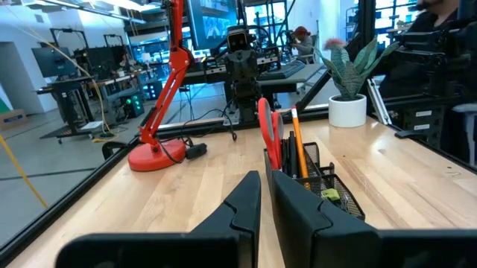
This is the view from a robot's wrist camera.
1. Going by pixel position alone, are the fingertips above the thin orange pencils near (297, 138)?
No.
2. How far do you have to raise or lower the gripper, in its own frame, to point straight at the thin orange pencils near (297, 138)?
The up/down move of the end effector in its own frame that lines it up with the thin orange pencils near (297, 138) is 0.055 m down.
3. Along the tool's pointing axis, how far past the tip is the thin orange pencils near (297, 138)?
The thin orange pencils near (297, 138) is 0.202 m ahead.
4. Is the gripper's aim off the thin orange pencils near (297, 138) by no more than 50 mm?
no
